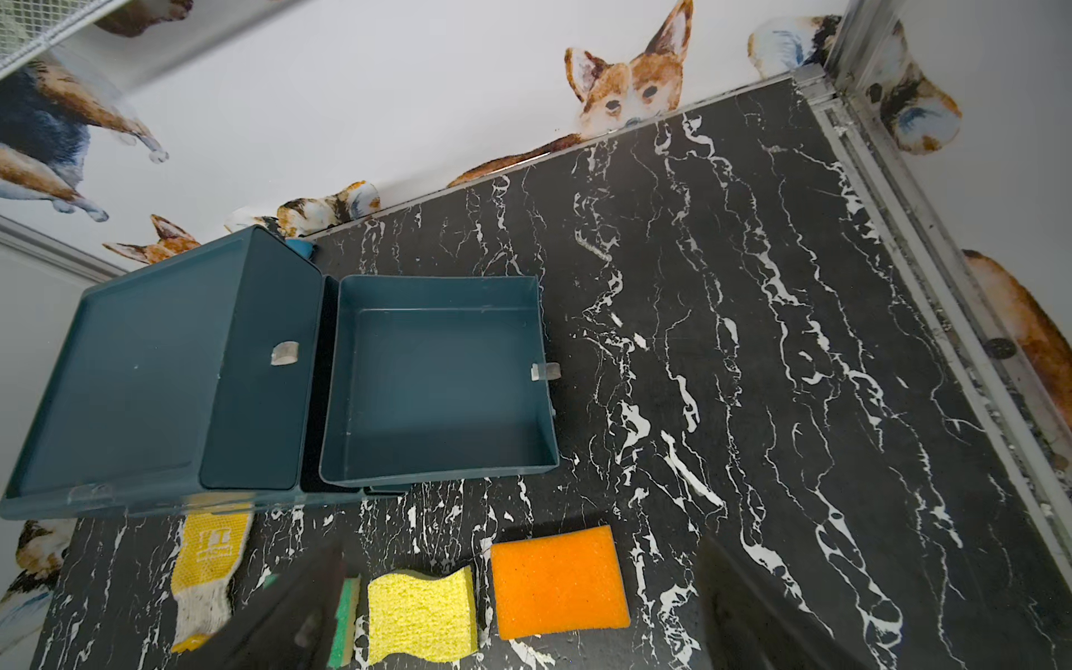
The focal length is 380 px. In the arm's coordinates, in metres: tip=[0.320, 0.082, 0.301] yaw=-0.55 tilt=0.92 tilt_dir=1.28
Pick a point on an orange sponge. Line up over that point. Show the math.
Orange sponge: at (556, 575)
Going straight down, the gripper lands at: (622, 527)
Gap right in the picture ≈ -0.059 m
Gap up in the picture ≈ -0.037 m
Picture right, in the arm's axes = (cos(yaw), sin(yaw)) = (cos(-0.55), sin(-0.55)) = (0.853, -0.523)
Picture up, in the arm's axes = (-sin(yaw), cos(yaw)) = (0.523, 0.853)
Move = gap right × picture right + gap up × picture up = -0.059 × (0.853, -0.523) + (-0.037) × (0.523, 0.853) = (-0.070, -0.001) m
Goal = tip + move = (0.320, 0.082) + (-0.070, -0.001) = (0.250, 0.081) m
Distance to move = √((-0.070)² + (-0.001)²) = 0.070 m
Lined up before the move (within 0.02 m)? 0.070 ≥ 0.02, so no
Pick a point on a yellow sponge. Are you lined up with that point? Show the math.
Yellow sponge: at (422, 610)
Going straight down, the gripper lands at: (622, 527)
Gap right in the picture ≈ -0.190 m
Gap up in the picture ≈ -0.069 m
Picture right, in the arm's axes = (cos(yaw), sin(yaw)) = (cos(-0.55), sin(-0.55)) = (0.853, -0.523)
Picture up, in the arm's axes = (-sin(yaw), cos(yaw)) = (0.523, 0.853)
Move = gap right × picture right + gap up × picture up = -0.190 × (0.853, -0.523) + (-0.069) × (0.523, 0.853) = (-0.198, 0.041) m
Goal = tip + move = (0.320, 0.082) + (-0.198, 0.041) = (0.122, 0.123) m
Distance to move = √((-0.198)² + 0.041²) = 0.202 m
Lined up (within 0.02 m)? 0.202 ≥ 0.02, so no
